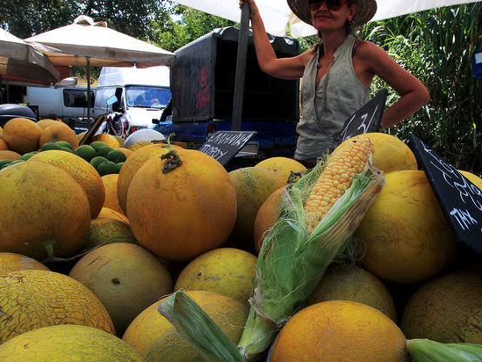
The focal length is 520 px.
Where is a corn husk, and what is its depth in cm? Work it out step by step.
Location: (302, 255)
Endpoints: (239, 350), (370, 156)
Apparent size = √((370 − 239)² + (350 − 156)²) = 234 px
True size ≈ 24.2 cm
Distance = focal length × true size ÷ apparent size = 520 × 24.2 ÷ 234 = 53.8 cm
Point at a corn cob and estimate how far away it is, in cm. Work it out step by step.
Location: (336, 178)
Endpoints: (305, 226), (364, 138)
Apparent size = √((364 − 305)² + (226 − 138)²) = 106 px
True size ≈ 12.3 cm
Distance = focal length × true size ÷ apparent size = 520 × 12.3 ÷ 106 = 60.3 cm
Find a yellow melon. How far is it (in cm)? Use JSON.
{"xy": [16, 314], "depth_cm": 49.6}
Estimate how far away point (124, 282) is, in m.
0.622
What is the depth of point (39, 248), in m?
0.677
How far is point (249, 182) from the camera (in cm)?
74.8
